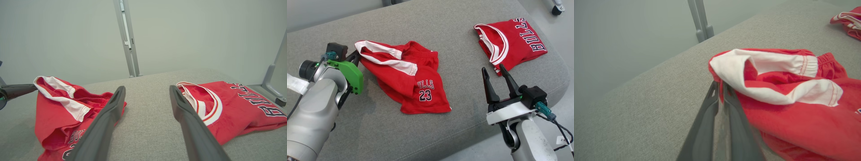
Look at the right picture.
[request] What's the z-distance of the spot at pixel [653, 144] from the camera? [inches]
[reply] 6.5 inches
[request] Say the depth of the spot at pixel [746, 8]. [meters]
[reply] 0.702 meters
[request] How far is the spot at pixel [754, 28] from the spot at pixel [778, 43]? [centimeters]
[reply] 9.9 centimeters
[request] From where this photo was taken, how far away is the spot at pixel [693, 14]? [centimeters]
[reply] 54.5 centimeters
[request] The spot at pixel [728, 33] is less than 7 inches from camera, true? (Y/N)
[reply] N
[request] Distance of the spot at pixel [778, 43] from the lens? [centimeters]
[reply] 26.7 centimeters
